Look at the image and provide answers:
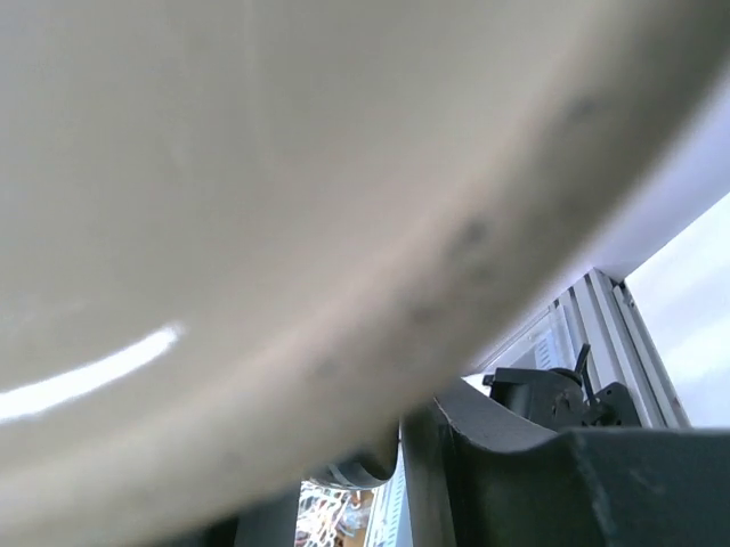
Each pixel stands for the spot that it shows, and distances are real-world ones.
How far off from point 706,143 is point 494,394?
1.334 feet

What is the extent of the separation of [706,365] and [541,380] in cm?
16.0

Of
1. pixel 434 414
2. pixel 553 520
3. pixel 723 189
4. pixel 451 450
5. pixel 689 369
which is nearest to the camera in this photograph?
pixel 553 520

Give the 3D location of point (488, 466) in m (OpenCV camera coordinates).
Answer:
(0.013, 0.020, 0.047)

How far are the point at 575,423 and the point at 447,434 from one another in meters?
0.35

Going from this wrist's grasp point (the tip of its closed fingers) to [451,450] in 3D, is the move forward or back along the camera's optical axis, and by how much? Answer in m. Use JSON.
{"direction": "back", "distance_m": 0.085}

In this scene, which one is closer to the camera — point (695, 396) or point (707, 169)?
point (695, 396)

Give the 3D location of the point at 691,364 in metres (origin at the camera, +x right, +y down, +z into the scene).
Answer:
(0.303, 0.080, 0.409)

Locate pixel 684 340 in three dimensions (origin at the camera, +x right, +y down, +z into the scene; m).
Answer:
(0.311, 0.061, 0.430)

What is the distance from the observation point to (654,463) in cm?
3.2

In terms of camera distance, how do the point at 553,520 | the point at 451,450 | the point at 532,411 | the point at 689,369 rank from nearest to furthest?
1. the point at 553,520
2. the point at 451,450
3. the point at 532,411
4. the point at 689,369

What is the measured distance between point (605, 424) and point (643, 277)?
0.19m

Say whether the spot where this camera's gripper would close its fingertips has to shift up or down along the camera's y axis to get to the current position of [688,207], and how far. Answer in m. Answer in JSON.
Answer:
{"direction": "up", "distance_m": 0.104}

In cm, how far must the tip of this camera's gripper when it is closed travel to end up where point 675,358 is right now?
41.8

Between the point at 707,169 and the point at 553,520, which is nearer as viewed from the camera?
the point at 553,520

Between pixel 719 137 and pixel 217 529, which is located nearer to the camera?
pixel 217 529

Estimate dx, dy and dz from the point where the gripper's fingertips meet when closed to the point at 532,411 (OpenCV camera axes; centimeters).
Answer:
(13.8, 8.8, 20.8)

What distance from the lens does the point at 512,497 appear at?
0.155ft

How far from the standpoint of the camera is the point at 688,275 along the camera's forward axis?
46.8 cm

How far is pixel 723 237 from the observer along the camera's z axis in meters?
0.45

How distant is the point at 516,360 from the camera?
2.256 feet

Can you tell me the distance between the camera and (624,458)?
33mm

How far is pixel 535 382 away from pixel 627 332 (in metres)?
0.20

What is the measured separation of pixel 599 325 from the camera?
0.55 m

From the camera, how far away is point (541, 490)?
0.04 meters

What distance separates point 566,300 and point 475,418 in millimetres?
631

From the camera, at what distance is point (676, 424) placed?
0.39m
